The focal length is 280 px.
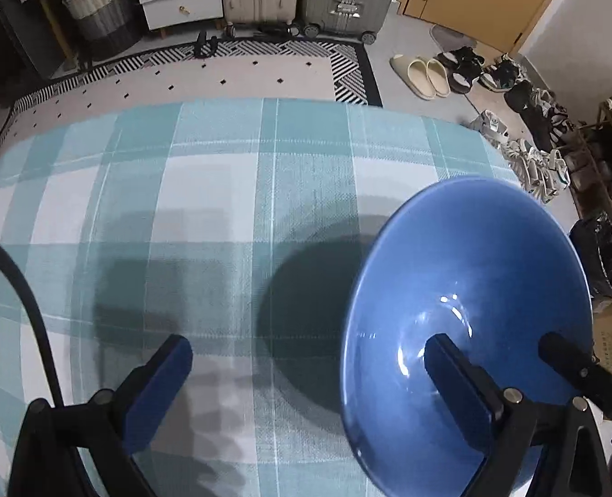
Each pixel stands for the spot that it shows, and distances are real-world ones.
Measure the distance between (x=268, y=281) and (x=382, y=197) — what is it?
0.346 ft

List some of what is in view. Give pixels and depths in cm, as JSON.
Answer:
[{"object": "desk", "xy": [221, 208], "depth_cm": 19.1}, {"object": "glossy blue glazed bowl", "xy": [471, 281], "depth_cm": 16.0}]

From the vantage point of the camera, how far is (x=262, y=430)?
5.88 inches

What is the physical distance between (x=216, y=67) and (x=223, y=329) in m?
1.011

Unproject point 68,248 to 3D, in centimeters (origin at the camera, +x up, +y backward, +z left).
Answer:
(0.1, -17.0, 19.6)

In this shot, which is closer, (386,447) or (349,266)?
(386,447)

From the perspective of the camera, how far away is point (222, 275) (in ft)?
0.582

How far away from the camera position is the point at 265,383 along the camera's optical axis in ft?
0.523

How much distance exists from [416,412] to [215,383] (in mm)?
125

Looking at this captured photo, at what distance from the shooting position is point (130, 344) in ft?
0.514

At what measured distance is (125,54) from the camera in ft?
2.795

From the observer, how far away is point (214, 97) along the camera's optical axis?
2.560ft

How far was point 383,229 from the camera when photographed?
0.343ft

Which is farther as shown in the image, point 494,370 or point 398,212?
point 494,370

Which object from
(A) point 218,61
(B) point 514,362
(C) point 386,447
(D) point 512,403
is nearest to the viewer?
(D) point 512,403

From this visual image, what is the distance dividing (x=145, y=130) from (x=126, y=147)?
0.074ft

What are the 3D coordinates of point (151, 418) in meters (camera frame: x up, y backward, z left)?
(-0.055, -0.069, 0.051)

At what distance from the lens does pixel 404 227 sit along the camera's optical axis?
0.113 metres
